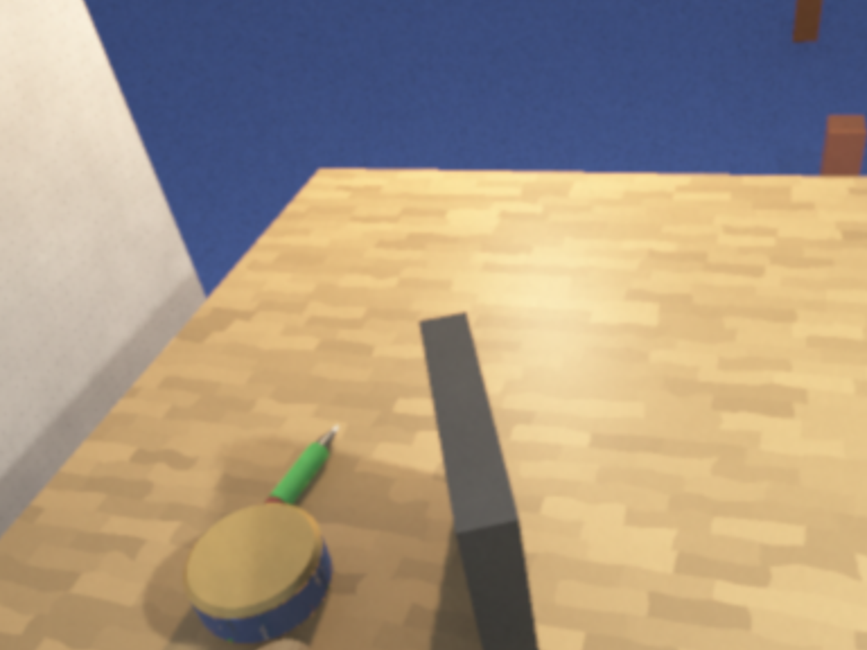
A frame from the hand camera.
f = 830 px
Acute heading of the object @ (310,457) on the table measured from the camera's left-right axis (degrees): 64
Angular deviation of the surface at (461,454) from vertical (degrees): 90
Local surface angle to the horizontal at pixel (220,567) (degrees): 0
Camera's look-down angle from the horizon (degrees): 36
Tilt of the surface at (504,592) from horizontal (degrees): 90
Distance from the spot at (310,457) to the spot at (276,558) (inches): 4.1
